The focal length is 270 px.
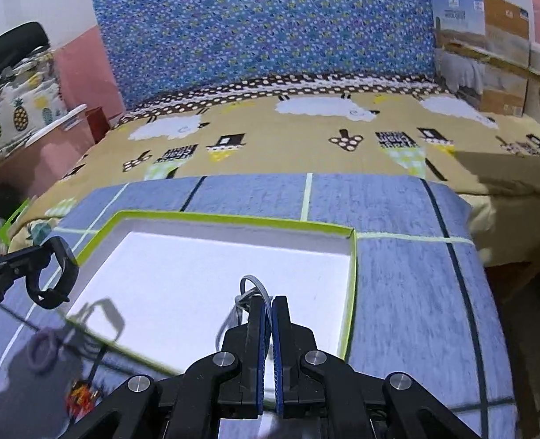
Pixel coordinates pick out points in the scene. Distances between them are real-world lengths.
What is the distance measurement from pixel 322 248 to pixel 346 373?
18.4 centimetres

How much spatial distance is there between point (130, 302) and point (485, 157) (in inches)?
29.18

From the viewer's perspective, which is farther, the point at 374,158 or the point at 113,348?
the point at 374,158

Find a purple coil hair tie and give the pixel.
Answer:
(44, 350)

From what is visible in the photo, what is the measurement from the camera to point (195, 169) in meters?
0.578

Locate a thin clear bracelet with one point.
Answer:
(245,293)

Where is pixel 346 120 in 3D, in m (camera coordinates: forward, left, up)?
(0.720, -0.218, 0.284)

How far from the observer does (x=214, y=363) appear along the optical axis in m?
0.071

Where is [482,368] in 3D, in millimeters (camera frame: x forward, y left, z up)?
(133, -161, -107)

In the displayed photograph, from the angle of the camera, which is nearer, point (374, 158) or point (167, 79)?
point (374, 158)

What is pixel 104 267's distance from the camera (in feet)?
0.902

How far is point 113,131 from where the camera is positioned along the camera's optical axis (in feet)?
3.434

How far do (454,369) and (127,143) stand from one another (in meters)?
1.012

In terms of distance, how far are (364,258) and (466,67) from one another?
1113 mm

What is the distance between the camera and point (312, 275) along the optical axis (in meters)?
0.233

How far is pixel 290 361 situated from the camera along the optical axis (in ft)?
0.244

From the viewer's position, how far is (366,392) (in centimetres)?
6.1

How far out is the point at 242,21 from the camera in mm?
1022

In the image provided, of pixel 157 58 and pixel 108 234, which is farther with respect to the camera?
pixel 157 58
